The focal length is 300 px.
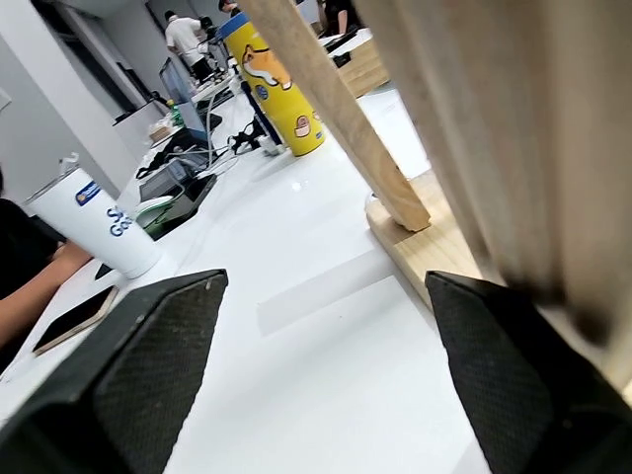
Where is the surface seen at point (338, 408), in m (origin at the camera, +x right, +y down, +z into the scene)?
(0.009, 0.090, 0.179)

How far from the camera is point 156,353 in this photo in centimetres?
6.2

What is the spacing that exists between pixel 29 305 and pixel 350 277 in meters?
0.685

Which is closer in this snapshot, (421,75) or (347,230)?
(421,75)

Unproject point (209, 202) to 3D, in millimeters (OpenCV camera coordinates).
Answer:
(-218, -107, 578)

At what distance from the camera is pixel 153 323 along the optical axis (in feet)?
0.200

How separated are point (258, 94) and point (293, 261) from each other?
0.313m

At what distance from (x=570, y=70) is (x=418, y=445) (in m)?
0.159

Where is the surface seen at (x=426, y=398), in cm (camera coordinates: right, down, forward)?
(5.6, 7.5, 16.1)

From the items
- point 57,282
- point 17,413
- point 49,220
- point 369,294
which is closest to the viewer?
point 17,413

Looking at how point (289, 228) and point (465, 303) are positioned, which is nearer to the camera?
point (465, 303)

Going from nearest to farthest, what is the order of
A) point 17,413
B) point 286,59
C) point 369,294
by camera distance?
point 17,413
point 286,59
point 369,294

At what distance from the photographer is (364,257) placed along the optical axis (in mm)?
261

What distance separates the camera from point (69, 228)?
41.1 cm

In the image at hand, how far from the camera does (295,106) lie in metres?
0.476

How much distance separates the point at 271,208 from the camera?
42.6 centimetres

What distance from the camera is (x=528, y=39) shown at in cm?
4.5

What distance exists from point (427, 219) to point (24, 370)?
1.888 ft

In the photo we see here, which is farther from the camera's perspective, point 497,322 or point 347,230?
point 347,230

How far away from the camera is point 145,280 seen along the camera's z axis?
0.455 metres

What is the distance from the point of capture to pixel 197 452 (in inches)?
7.94

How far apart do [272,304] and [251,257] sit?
0.098 meters
